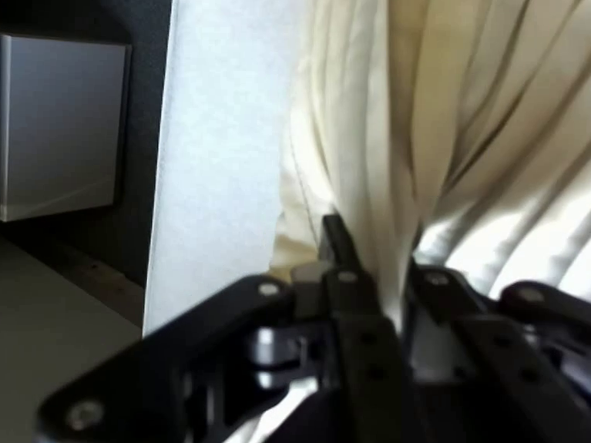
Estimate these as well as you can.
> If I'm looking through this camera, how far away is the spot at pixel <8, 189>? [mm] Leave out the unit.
1038
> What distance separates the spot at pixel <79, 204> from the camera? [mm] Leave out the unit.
1165
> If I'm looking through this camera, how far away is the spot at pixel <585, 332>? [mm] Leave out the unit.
115
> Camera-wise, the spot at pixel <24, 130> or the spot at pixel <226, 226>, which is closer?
spot at pixel <226, 226>
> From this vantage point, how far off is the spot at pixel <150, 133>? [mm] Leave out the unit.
1159
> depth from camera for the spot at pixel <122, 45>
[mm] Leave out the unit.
1114
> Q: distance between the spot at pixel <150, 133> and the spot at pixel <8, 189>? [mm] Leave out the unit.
299
